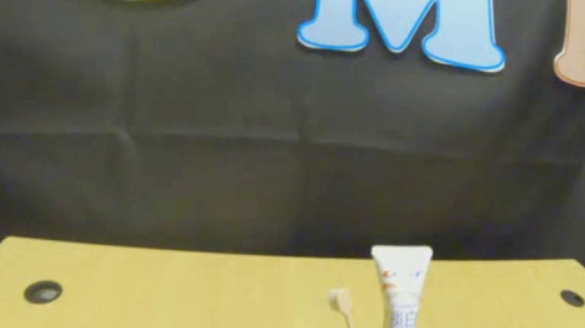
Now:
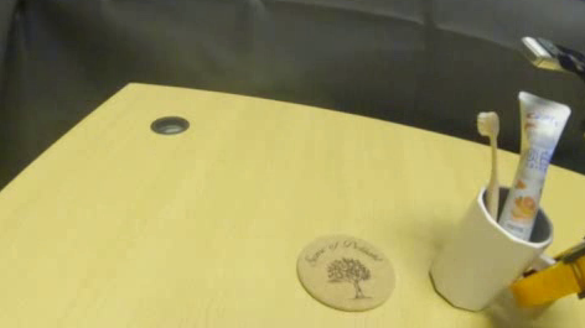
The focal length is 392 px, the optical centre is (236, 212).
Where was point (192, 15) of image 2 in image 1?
[63, 153]
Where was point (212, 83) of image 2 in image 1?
[88, 233]
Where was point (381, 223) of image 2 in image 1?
out of view
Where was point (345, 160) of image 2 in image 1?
[220, 319]
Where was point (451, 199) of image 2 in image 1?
out of view
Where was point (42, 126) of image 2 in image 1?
out of view
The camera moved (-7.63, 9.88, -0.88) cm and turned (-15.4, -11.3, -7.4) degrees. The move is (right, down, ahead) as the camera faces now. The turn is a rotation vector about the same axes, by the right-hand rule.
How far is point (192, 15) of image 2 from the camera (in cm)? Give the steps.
In image 1: (63, 153)
Lens distortion: too large to triangulate
Depth: about 69.6 cm
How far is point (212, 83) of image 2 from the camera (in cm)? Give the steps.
In image 1: (88, 233)
Lens distortion: too large to triangulate
Depth: about 78.4 cm
